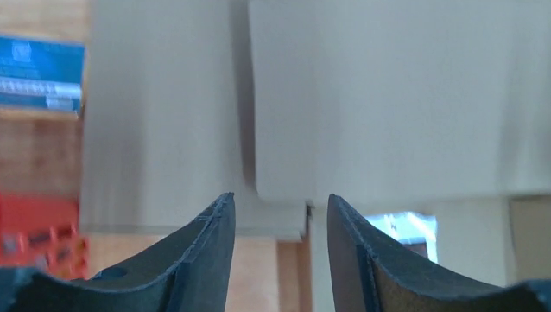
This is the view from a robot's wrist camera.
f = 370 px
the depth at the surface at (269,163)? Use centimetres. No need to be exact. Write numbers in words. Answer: Thirty-two centimetres
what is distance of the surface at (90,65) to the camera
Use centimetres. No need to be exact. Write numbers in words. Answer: Thirty centimetres
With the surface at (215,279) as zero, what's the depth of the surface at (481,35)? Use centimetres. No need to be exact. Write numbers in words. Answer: Twenty-three centimetres
